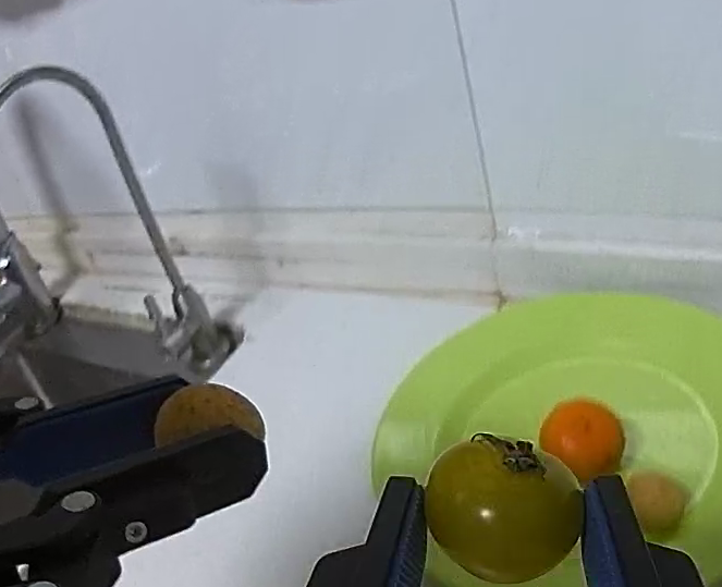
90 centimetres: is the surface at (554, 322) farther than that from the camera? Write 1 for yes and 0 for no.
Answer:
0
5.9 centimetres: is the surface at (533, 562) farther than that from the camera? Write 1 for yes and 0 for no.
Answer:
1
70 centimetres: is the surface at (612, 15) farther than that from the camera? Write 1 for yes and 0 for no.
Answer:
0
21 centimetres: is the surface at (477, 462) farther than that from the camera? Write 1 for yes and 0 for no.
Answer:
0
